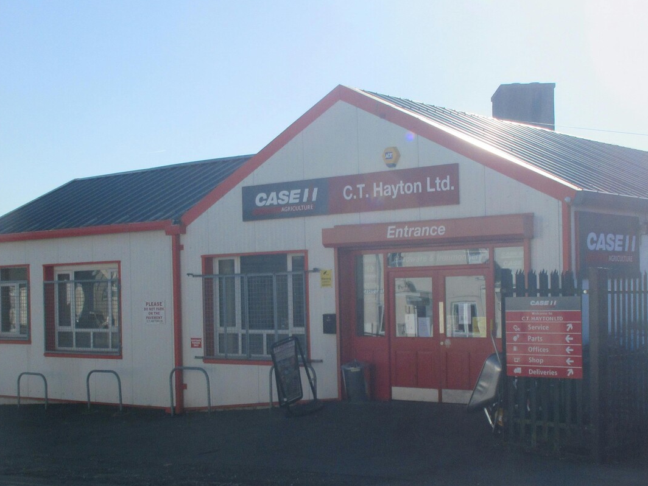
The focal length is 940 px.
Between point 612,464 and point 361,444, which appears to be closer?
point 612,464

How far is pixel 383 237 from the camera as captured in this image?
46.7 ft

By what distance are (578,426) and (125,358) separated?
9810 millimetres

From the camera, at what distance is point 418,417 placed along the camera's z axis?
13.1 m

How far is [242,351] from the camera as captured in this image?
53.5ft

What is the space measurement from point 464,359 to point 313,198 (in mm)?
3642

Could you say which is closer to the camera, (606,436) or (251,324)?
(606,436)

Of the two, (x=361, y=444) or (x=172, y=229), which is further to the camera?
(x=172, y=229)

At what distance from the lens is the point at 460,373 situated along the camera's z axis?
13.7 metres

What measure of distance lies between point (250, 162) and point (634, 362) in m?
7.75

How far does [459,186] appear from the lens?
44.2 feet

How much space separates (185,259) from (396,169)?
4.59m

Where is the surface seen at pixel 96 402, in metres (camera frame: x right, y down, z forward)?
(-4.39, 3.09, 18.14)

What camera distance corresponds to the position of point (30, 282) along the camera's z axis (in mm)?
19743

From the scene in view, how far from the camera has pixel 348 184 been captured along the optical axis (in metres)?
14.9

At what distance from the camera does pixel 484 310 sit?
1351 centimetres

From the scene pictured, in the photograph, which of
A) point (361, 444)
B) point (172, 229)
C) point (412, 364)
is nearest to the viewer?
point (361, 444)

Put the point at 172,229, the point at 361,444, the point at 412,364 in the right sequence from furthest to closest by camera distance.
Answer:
the point at 172,229 → the point at 412,364 → the point at 361,444

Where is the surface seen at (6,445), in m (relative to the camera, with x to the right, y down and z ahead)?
(-4.76, 3.04, 14.07)

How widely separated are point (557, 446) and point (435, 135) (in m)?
5.13

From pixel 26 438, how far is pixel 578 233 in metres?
8.90

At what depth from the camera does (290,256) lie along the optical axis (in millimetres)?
15735

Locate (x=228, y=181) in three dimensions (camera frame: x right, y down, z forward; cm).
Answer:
(-164, -106, 1637)
